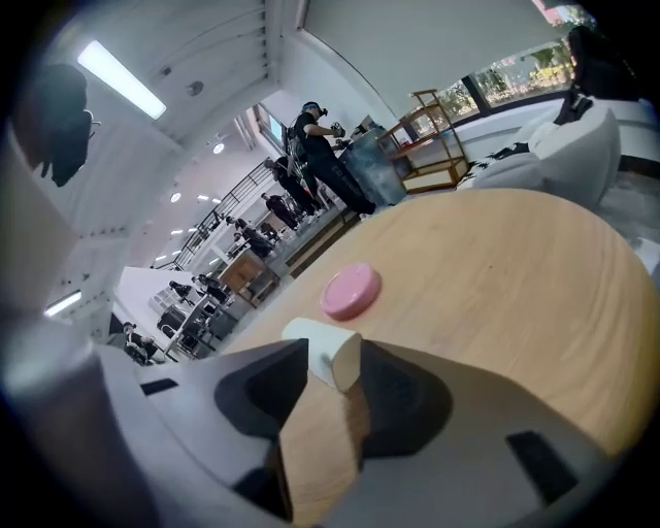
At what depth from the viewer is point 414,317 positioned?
0.380 feet

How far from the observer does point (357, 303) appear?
0.158 m

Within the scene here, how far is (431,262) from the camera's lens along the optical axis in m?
0.142

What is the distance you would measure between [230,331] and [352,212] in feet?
9.437

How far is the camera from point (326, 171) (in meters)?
1.351

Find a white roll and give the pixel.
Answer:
(312, 338)

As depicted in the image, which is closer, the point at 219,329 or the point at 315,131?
the point at 315,131

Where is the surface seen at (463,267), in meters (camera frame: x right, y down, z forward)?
(0.111, 0.002, 0.111)

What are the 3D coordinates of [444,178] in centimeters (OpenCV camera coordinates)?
(87.8, -68.8, 99.1)

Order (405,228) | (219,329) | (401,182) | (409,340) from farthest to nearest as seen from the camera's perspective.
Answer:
1. (219,329)
2. (401,182)
3. (405,228)
4. (409,340)

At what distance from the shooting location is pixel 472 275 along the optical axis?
0.100m

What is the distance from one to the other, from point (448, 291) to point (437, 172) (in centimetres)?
140.7

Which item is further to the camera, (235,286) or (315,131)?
(235,286)

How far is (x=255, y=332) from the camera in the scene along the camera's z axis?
1.062 ft

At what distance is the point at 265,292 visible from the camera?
2.461 meters

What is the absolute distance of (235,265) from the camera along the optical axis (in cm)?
201.0

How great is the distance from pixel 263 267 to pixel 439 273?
236.6 centimetres

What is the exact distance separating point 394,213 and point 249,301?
2488 millimetres
